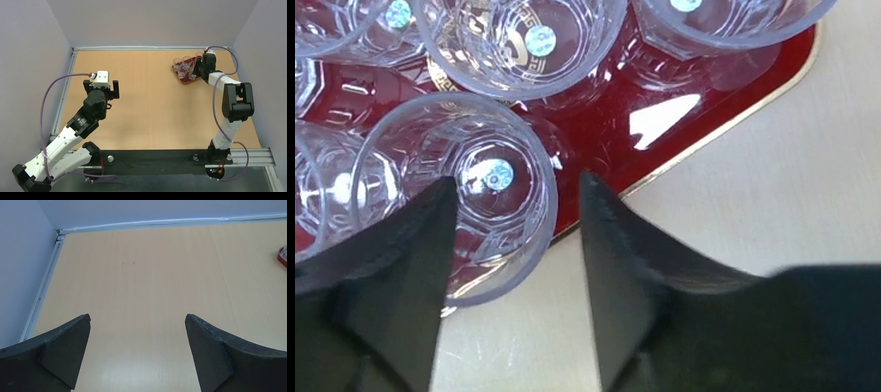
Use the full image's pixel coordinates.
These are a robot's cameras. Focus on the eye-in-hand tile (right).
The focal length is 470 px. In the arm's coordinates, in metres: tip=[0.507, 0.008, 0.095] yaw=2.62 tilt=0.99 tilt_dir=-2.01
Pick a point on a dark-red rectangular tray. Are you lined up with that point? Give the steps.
Dark-red rectangular tray: pixel (723, 104)
Going straight down, the gripper lands at: (538, 184)
Offset right in the picture ≈ 0.077 m
Offset up in the picture ≈ 0.032 m
Picture right, in the arm's axes = (cos(yaw), sin(yaw)) = (cos(2.62), sin(2.62)) = (-0.867, 0.498)
Picture up, in the arm's axes = (-sin(yaw), cos(yaw)) = (-0.498, -0.867)
Move = offset right × picture right + offset up × picture up = 0.077 × (-0.867, 0.498) + 0.032 × (-0.498, -0.867) = (-0.083, 0.011) m
Goal = tip + move = (0.507, 0.008) + (-0.083, 0.011) = (0.424, 0.019) m
Length of the move = √((-0.083)² + 0.011²) = 0.084 m
Lined up (within 0.02 m)? 0.084 ≥ 0.02, so no
